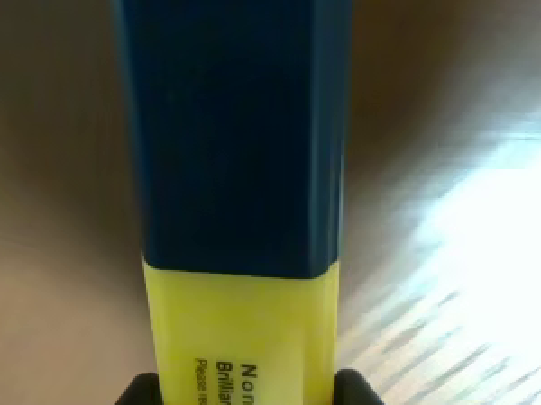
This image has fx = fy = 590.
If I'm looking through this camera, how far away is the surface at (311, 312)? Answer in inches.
2.8
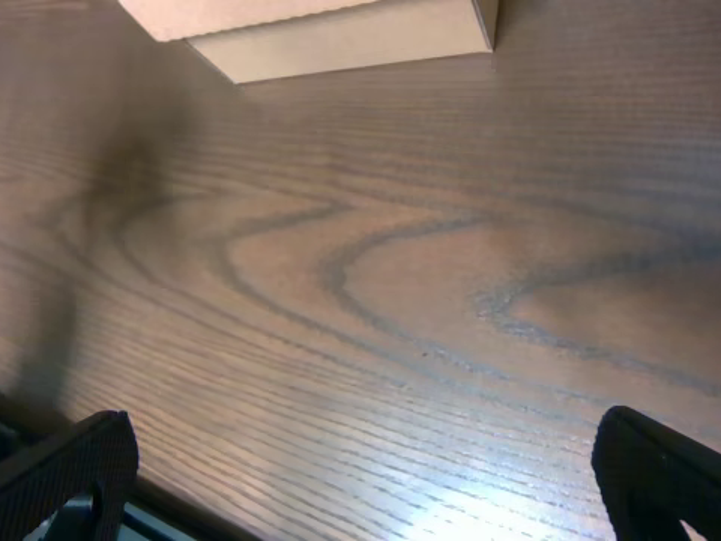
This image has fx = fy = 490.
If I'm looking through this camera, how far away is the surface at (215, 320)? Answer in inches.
12.8
